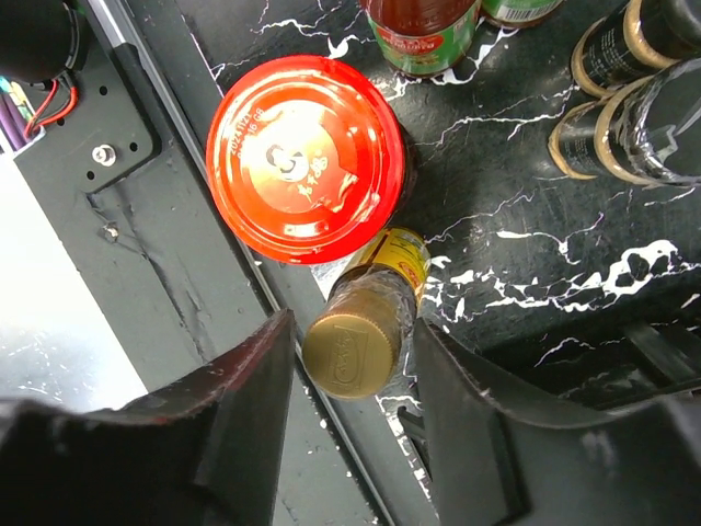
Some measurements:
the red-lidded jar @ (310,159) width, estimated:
6.5 centimeters
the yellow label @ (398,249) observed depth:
20.5 centimeters
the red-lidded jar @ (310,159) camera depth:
13.2 centimeters
